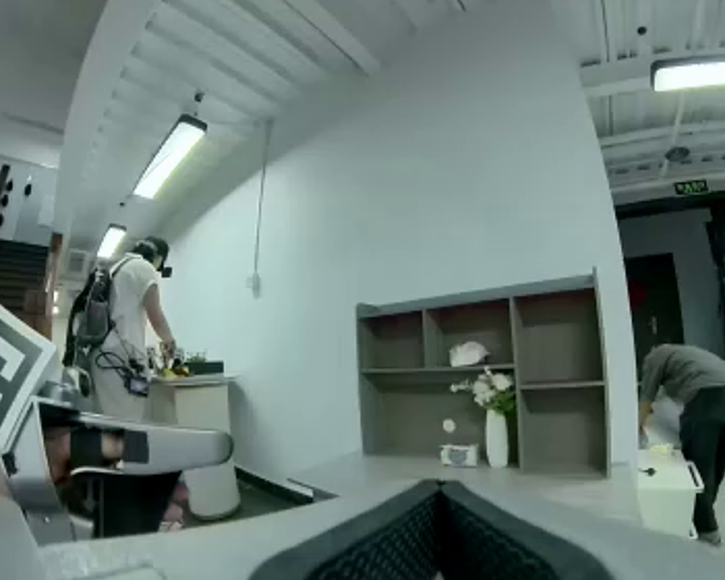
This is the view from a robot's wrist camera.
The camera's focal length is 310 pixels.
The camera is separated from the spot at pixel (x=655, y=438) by 977 mm.
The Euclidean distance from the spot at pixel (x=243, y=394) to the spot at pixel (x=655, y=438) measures 2384 mm.
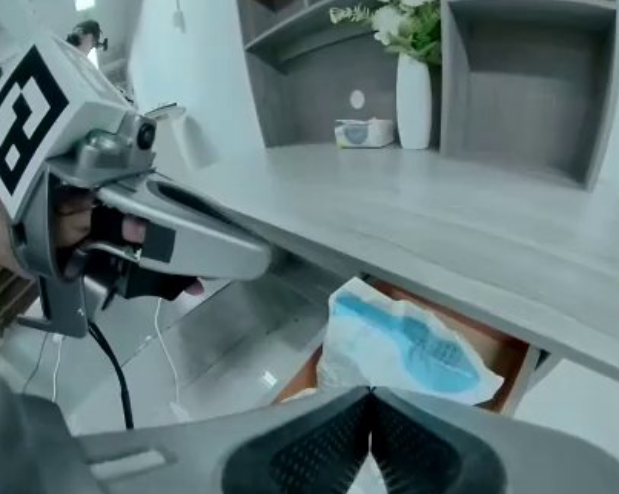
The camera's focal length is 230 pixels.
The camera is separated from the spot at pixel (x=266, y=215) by 283 mm.
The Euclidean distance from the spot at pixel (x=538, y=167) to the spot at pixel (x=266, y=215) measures 446 mm.
